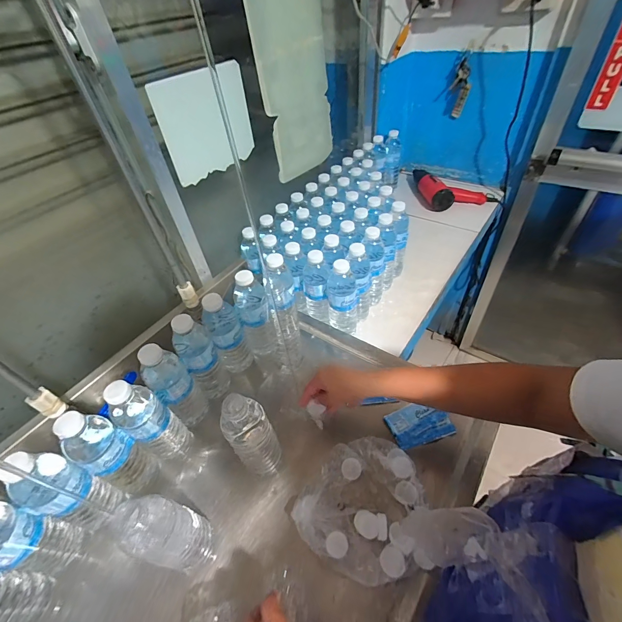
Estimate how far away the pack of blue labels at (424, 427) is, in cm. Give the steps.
Edge pixels: (391, 434), (448, 413)
Real span ≈ 10.5 cm
Span in the image = √((448 − 391)² + (434 − 413)²) = 61 px
Focal length ≈ 320 px
Distance from the camera = focal length × real span ÷ span in the image = 320 × 10.5 ÷ 61 = 55.1 cm
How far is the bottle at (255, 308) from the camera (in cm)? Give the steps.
Edge pixels: (242, 269), (265, 357)
Real span ≈ 17.7 cm
Span in the image = √((265 − 242)² + (357 − 269)²) = 91 px
Distance from the camera = focal length × real span ÷ span in the image = 320 × 17.7 ÷ 91 = 62.2 cm
